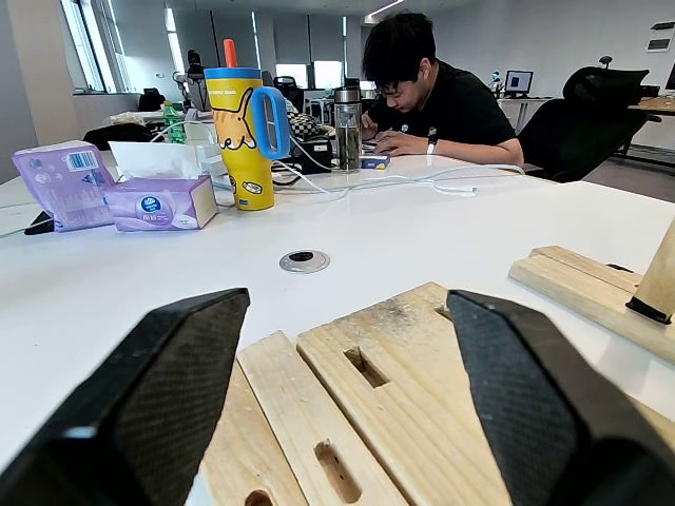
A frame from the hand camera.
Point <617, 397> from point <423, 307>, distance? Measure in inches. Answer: Around 7.8 in, point to point.
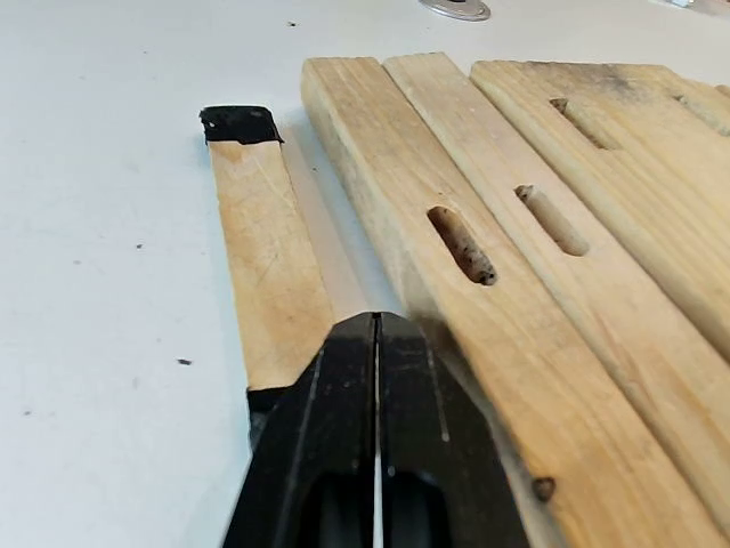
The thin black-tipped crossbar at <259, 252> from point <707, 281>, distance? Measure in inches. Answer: Around 5.2 in, point to point.
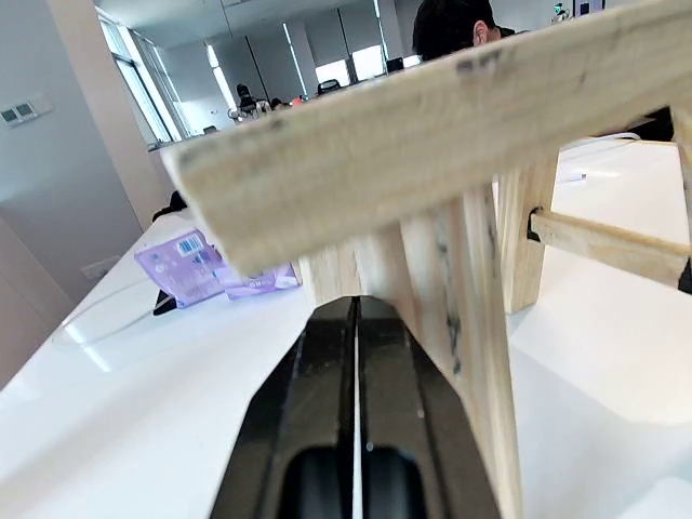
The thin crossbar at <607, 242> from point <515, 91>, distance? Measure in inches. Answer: Around 6.0 in, point to point.
